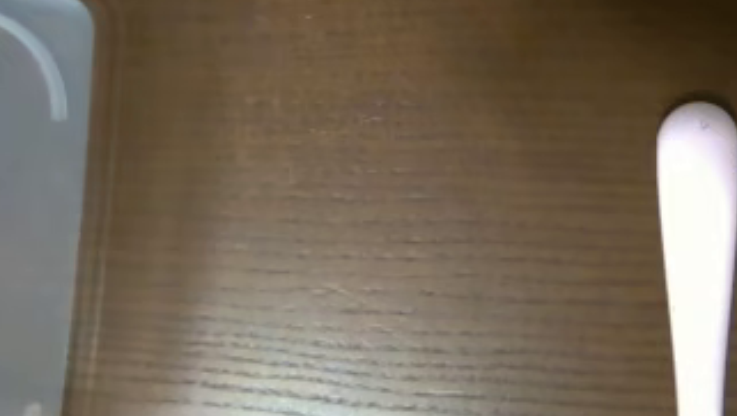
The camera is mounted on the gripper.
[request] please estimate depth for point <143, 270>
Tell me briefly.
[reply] Depth: 23.4 centimetres.
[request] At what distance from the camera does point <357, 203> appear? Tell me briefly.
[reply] Approximately 22.0 centimetres.
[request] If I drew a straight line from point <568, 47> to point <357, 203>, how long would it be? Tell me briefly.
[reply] roughly 7.4 centimetres
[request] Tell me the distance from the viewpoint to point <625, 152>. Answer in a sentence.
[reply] That's 20.4 centimetres.
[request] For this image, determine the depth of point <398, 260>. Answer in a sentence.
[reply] That's 21.9 centimetres.
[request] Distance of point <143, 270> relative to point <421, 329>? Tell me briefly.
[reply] Just about 8.7 centimetres.
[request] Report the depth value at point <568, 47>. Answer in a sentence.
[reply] It's 20.4 centimetres away.
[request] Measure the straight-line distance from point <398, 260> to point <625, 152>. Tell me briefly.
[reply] Estimated: 7.2 centimetres.
